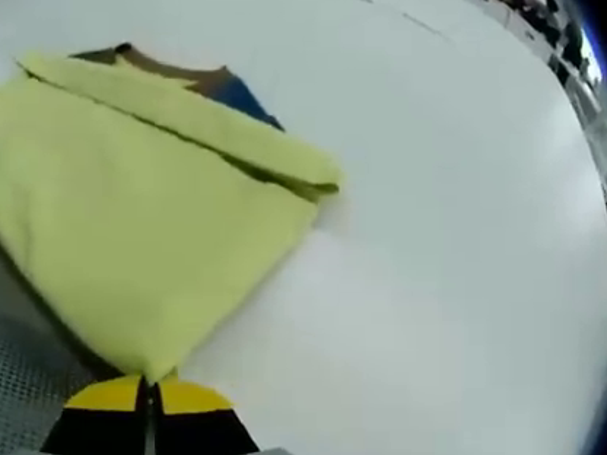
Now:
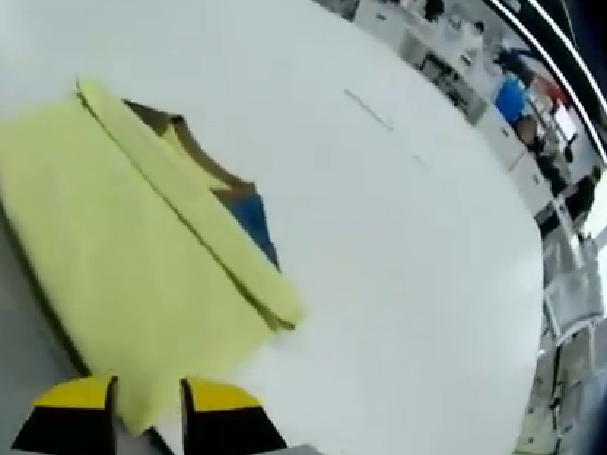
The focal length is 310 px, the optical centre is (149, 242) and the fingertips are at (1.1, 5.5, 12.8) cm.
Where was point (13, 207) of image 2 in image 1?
out of view
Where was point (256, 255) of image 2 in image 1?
[254, 127]
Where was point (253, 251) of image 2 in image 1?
[248, 124]
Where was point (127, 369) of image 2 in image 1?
[122, 314]
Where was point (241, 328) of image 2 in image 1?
[267, 215]
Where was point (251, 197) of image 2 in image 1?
[227, 80]
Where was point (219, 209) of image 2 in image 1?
[192, 99]
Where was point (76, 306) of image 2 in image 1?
[45, 258]
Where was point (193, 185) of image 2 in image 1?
[155, 90]
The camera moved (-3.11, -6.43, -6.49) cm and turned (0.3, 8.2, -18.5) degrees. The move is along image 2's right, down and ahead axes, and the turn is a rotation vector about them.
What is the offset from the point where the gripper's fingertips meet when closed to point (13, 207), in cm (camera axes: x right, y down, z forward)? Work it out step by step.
Match in image 1: out of view, so can't triangulate
Depth by eye ≈ 27.7 cm
Right of the camera ≈ -13.0 cm
Down from the camera ≈ -3.4 cm
Offset = (right, down, depth) - fingertips = (-13.0, -3.4, 27.7) - (1.1, 5.5, 12.8) = (-14.1, -8.9, 14.9) cm
Is that point where the fingertips would close? no
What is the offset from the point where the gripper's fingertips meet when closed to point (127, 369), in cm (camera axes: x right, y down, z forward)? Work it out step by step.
Match in image 1: (122, 314)
Lens distortion: small
Corrected for the turn = (122, 314) rotated by (-0.3, -8.2, 18.5) degrees = (54, 298)
Parallax in x = 54 - 127 = -73 px
Pixels from centre = 54 - 149 = -95 px
Depth = (focal length · move right - pixels from centre · move ahead) / parallax = (310 · (-3.11) - (-95) · (-6.49)) / (-73) = (-964.1 - 616.55) / (-73) = -1580.65 / (-73) = 21.7 cm
Right of the camera ≈ -1.6 cm
Down from the camera ≈ 9.4 cm
Offset = (right, down, depth) - fingertips = (-1.6, 9.4, 21.7) - (1.1, 5.5, 12.8) = (-2.7, 3.9, 8.9) cm
Is that point where the fingertips would close? no
